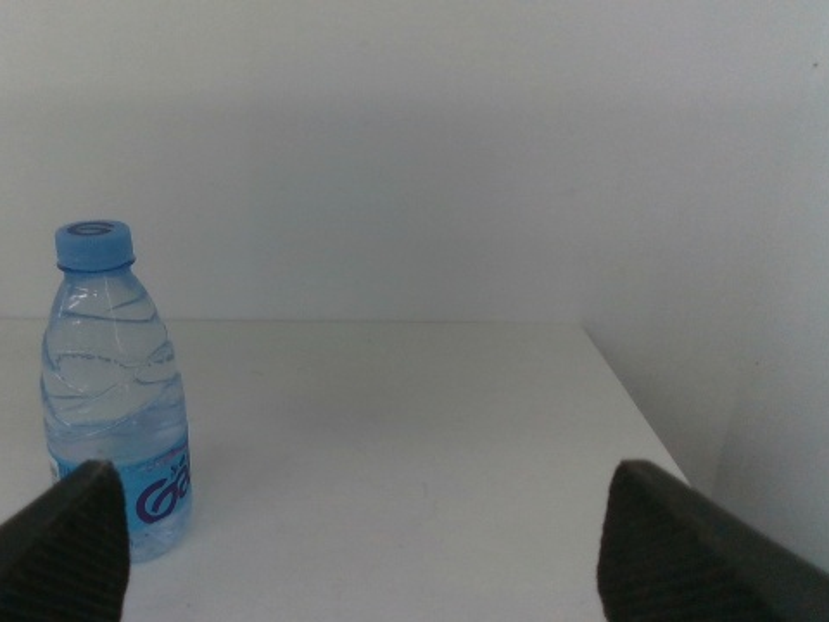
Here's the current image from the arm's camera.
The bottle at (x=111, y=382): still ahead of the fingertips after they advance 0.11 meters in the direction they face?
Yes
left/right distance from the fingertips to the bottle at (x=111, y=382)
Left by 10.0 centimeters
